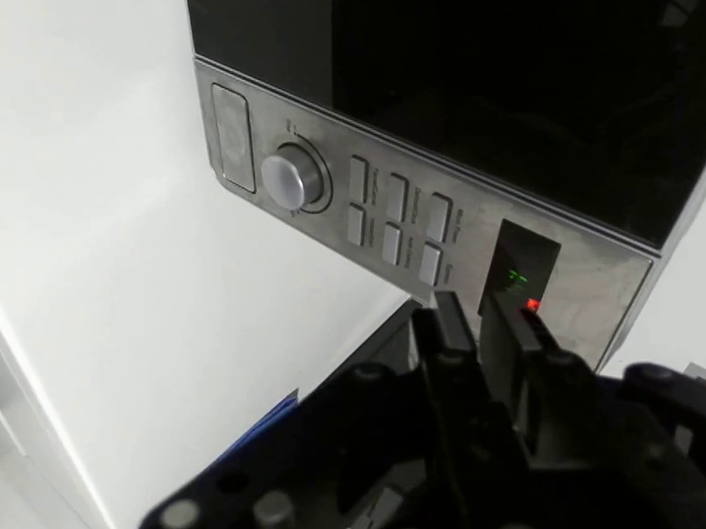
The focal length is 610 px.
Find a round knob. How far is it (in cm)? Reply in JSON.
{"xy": [293, 178], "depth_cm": 27.5}
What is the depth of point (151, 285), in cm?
35.5
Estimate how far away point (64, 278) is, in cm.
30.5
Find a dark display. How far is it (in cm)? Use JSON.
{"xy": [523, 258], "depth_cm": 22.7}
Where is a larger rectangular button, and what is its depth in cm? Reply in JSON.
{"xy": [231, 139], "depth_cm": 30.9}
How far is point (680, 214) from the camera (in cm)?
17.9
